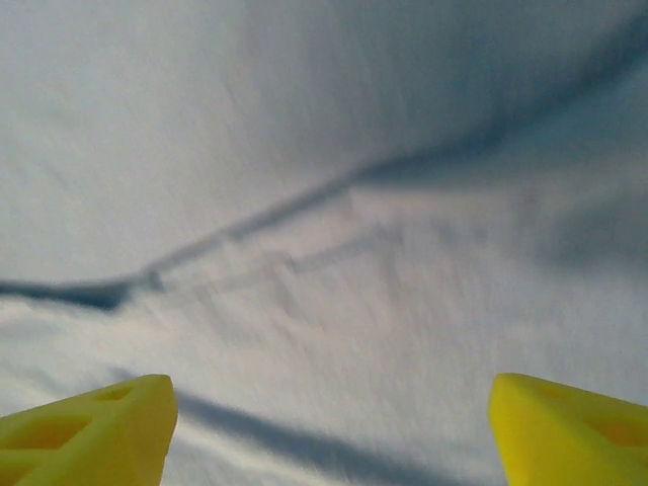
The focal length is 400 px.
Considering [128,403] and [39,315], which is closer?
[128,403]

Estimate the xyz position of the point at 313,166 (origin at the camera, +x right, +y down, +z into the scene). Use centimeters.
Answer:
(-0.5, -3.1, 15.3)

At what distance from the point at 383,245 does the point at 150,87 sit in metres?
0.124

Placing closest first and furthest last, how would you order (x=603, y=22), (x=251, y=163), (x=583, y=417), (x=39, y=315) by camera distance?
1. (x=583, y=417)
2. (x=603, y=22)
3. (x=251, y=163)
4. (x=39, y=315)

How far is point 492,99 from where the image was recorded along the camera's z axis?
124mm

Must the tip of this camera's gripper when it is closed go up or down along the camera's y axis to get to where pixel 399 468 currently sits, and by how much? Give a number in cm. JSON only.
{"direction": "down", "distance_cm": 6.0}

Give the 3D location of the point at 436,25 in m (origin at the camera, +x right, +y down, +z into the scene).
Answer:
(0.035, -0.071, 0.125)

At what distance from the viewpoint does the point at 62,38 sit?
18.8 cm

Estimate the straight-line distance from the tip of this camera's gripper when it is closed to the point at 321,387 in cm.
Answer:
8.6

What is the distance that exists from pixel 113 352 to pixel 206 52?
171mm

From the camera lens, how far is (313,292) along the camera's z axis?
165 mm

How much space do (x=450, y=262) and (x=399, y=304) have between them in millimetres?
25

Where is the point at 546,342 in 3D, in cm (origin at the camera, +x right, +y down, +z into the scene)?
(7.5, 3.3, 13.4)

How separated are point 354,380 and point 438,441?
4.1cm

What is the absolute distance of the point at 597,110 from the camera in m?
0.114

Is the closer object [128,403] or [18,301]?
[128,403]

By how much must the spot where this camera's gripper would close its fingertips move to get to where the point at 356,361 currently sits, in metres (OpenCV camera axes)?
(0.012, 0.013, 0.071)

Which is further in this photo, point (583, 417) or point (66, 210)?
point (66, 210)

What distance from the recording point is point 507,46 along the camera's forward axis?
0.119 metres

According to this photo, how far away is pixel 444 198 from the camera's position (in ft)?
0.447

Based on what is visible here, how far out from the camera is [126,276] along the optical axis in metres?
0.206

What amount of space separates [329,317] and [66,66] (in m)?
0.176

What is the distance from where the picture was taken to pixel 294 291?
0.168 metres

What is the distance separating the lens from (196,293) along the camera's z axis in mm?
189

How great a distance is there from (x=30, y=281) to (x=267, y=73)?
0.202 meters

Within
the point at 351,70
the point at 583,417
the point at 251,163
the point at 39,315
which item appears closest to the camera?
the point at 583,417

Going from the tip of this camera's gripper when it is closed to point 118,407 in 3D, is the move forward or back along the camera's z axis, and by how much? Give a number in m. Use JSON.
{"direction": "back", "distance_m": 0.019}
